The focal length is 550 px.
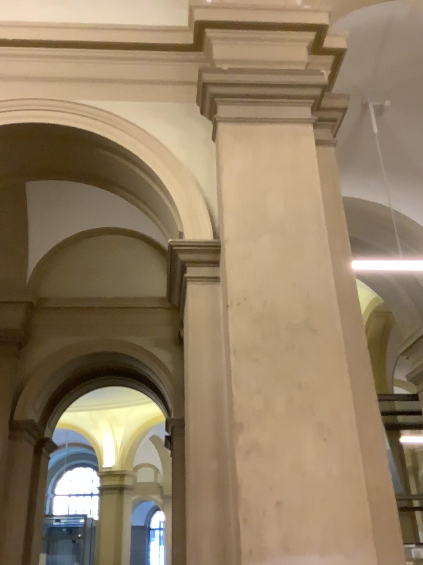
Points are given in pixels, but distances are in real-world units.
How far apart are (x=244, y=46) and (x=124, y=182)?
1.12m

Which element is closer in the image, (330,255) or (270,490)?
(270,490)

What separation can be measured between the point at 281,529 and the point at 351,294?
3.91ft

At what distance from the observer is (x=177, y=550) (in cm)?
243

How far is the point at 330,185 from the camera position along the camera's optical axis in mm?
3235

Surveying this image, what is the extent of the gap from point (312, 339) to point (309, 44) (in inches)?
78.9

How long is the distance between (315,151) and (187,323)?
128 cm

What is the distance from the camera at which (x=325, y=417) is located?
2.41 m

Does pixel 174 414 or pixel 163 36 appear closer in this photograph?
pixel 174 414

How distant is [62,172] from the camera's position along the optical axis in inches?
144

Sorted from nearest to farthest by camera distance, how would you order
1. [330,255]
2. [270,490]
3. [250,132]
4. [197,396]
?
[270,490], [197,396], [330,255], [250,132]

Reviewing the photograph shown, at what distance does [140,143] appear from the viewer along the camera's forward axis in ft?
10.6

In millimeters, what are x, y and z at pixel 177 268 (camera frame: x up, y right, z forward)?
(81, -201, 3186)

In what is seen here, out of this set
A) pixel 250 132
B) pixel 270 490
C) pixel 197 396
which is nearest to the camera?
pixel 270 490

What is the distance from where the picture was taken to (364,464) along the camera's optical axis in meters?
2.51

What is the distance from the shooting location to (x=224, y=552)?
2257 mm

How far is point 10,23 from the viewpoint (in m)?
3.42

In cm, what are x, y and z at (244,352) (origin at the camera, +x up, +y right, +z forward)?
(-32, 15, 250)

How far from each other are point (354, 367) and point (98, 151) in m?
1.97

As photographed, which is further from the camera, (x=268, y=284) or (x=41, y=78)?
(x=41, y=78)

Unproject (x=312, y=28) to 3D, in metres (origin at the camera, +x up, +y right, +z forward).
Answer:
(1.62, 0.64, 3.46)

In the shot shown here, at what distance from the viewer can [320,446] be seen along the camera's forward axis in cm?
235

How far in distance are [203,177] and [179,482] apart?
64.8 inches
